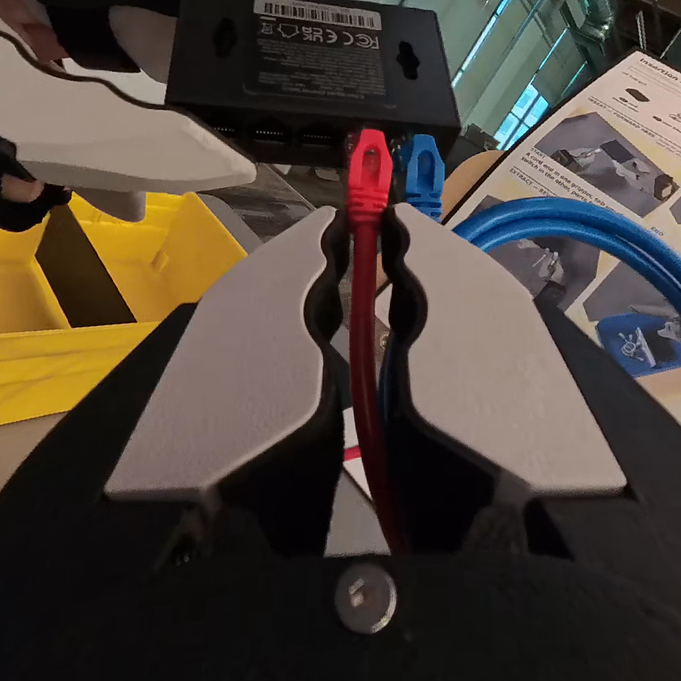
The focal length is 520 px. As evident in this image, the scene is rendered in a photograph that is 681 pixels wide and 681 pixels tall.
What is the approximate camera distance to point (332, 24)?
0.464ft

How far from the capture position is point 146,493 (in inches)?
2.76

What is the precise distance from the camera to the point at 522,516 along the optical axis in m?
0.067

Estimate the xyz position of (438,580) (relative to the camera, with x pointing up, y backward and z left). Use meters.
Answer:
(-0.023, -0.057, -0.010)

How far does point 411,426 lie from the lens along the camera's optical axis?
0.246 ft

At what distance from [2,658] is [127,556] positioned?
1.2 cm

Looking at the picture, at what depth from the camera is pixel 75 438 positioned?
7.6cm

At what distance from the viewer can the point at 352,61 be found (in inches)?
5.44

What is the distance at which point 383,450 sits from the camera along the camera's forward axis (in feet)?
0.401

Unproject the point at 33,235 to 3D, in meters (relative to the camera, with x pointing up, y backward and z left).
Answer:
(0.107, -0.504, 0.293)

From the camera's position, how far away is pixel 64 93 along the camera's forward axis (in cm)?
12.5

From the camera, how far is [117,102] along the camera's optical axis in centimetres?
12.6

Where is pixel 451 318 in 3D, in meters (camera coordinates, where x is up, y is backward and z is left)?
(0.005, -0.090, -0.020)
